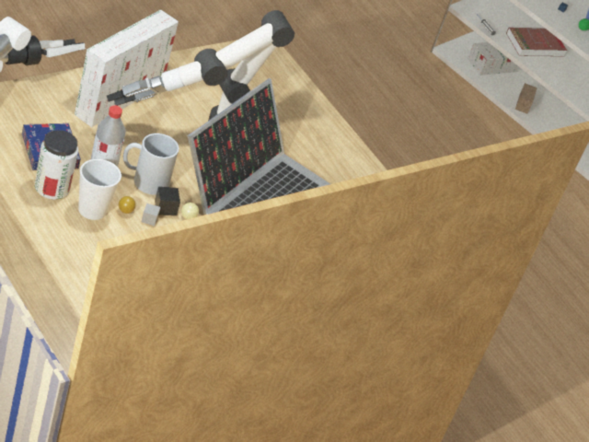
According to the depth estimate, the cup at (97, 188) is 3.4 m from the camera.
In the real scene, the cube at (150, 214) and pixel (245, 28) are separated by 1.8 m, point to point.
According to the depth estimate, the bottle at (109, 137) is 3.5 m from the camera.
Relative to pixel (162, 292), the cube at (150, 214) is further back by 0.7 m.
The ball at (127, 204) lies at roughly 3.5 m from the camera.
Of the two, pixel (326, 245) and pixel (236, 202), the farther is pixel (236, 202).
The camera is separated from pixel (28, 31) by 3.5 m.
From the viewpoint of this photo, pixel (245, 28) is 5.2 m away.
